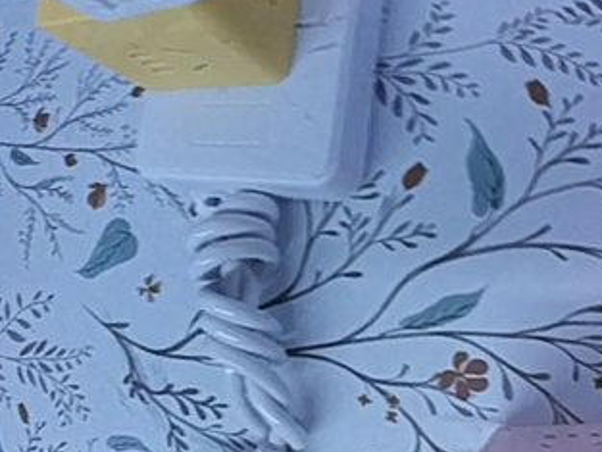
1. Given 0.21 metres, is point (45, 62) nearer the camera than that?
no
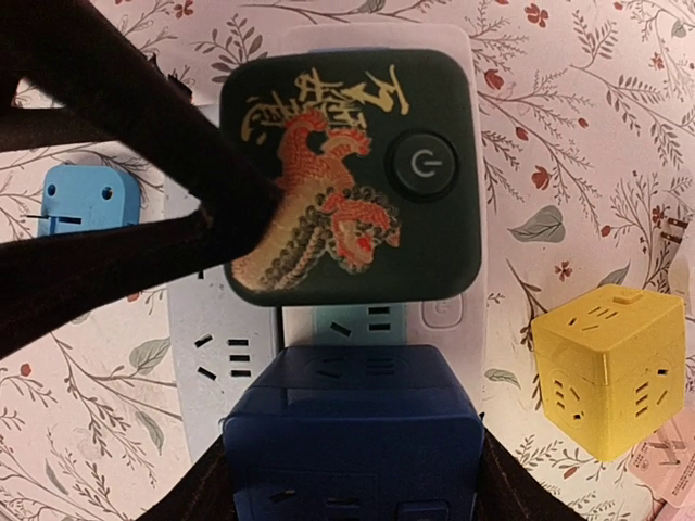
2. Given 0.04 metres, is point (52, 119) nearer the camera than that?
no
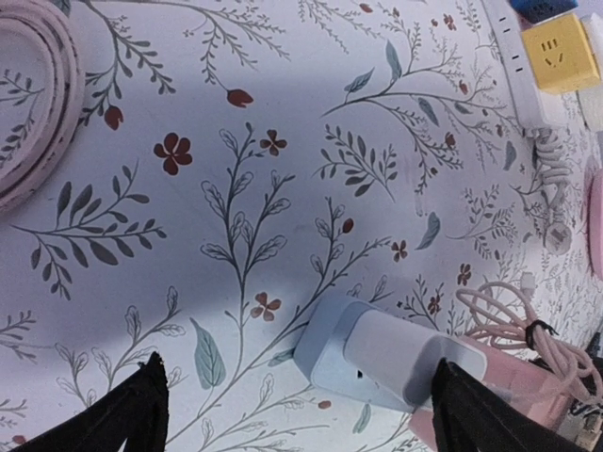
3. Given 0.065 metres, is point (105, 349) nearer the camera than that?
no
